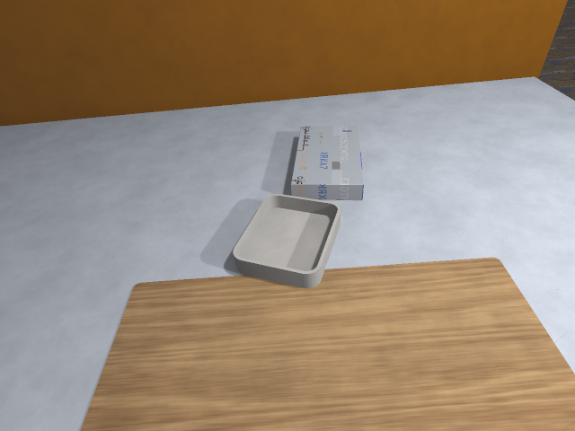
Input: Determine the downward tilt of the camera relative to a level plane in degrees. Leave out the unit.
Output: 40
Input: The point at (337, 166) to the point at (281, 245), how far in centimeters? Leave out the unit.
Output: 18.0
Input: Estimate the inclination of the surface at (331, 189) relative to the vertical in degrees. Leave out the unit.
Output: 2
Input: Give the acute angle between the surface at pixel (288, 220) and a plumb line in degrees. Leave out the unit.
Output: 90
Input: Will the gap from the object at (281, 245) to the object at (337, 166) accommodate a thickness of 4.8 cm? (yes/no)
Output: no
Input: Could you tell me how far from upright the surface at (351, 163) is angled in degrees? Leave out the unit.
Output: 90
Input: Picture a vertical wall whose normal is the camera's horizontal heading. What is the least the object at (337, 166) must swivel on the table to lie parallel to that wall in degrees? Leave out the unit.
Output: 84
